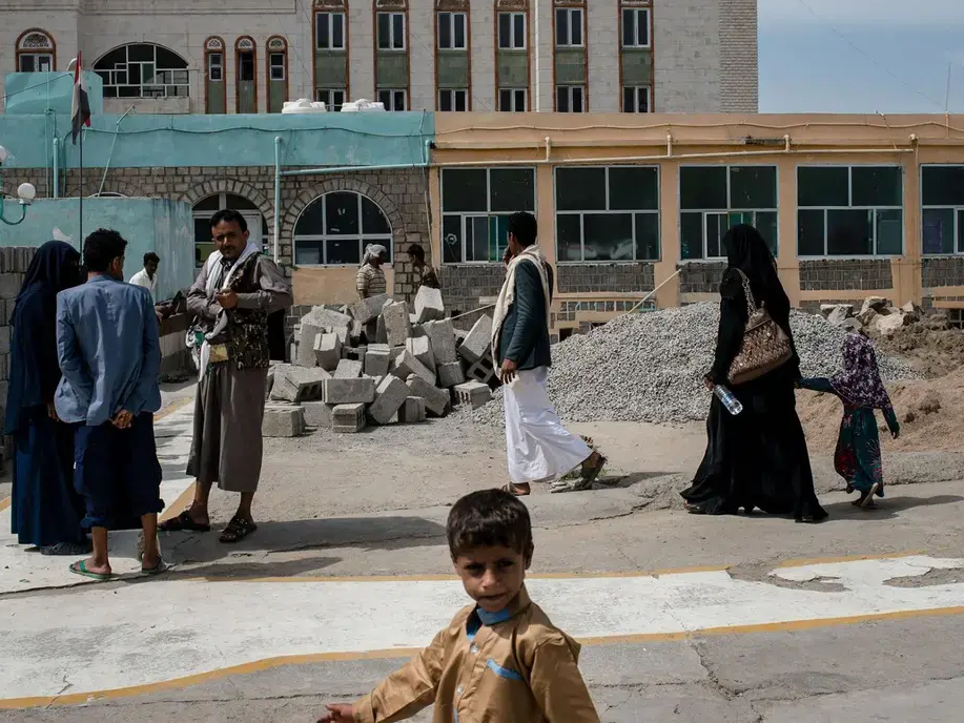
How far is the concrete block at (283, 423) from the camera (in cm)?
1104.7
